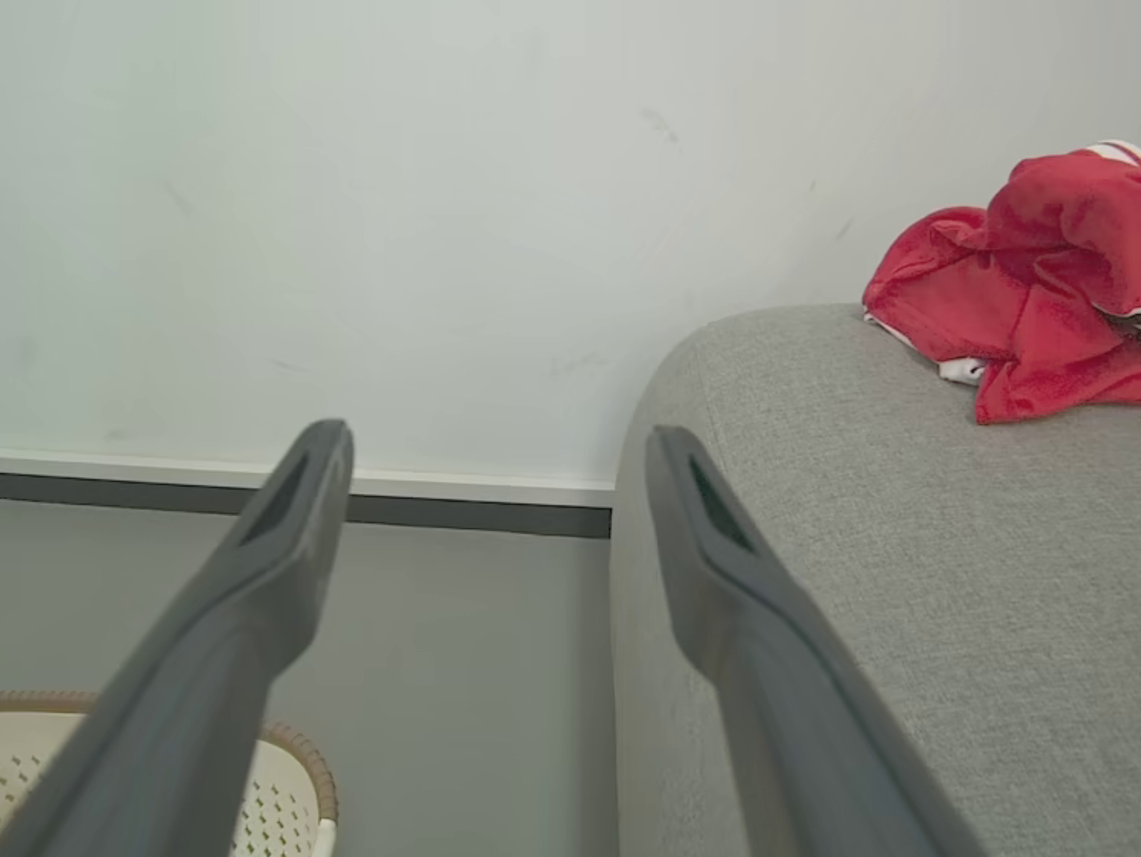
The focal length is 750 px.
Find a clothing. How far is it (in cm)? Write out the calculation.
Position in the image: (1079, 282)
Edge pixels: (1055, 156), (1082, 403)
Size in pixels = √((1082 - 1055)² + (403 - 156)²) = 248 px
Real size ≈ 11.2 cm
Distance = focal length · real size / size in pixels = 750 · 11.2 / 248 = 33.9 cm
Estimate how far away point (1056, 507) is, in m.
0.294
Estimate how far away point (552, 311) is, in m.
0.673
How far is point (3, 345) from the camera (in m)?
0.744
